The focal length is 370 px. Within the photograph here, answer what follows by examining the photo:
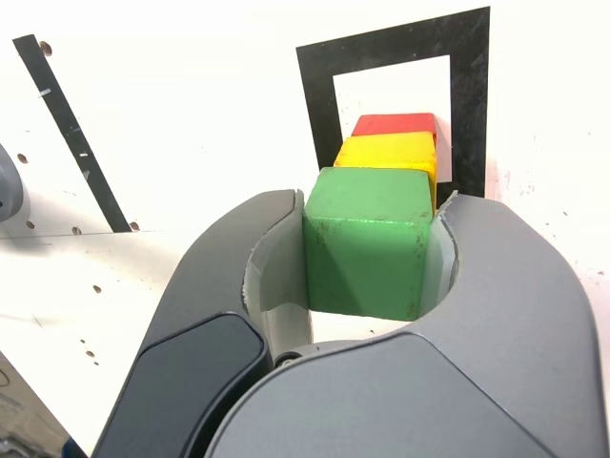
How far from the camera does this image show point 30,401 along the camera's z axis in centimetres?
227.6

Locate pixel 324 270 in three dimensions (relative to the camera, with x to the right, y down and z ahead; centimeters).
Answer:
(0.7, 1.3, 11.8)

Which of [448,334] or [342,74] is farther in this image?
[342,74]

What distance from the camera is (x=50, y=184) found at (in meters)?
0.306

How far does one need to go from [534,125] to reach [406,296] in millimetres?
140

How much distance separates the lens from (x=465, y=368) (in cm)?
5.6

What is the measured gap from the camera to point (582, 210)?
0.209 meters

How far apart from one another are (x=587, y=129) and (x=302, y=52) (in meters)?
0.153

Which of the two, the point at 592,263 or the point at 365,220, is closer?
the point at 365,220

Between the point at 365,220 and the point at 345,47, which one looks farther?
the point at 345,47

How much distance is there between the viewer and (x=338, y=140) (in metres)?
0.224

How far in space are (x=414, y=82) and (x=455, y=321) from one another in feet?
0.546

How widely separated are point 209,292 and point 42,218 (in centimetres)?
32.9

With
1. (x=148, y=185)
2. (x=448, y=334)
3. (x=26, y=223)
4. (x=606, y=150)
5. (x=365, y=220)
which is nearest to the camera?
(x=448, y=334)

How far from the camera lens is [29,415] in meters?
2.361

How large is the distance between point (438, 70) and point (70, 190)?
0.949ft

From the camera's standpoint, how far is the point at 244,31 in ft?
0.675

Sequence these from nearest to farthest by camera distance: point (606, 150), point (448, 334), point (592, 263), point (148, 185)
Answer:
point (448, 334) < point (606, 150) < point (592, 263) < point (148, 185)

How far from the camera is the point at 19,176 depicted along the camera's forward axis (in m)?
0.310

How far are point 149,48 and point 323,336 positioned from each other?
24.7cm

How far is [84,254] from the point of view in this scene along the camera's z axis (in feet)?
1.117

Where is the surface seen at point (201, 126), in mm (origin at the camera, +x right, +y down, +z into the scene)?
(-66, -67, 243)

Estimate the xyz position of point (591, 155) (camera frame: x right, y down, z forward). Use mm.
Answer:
(152, -39, 194)
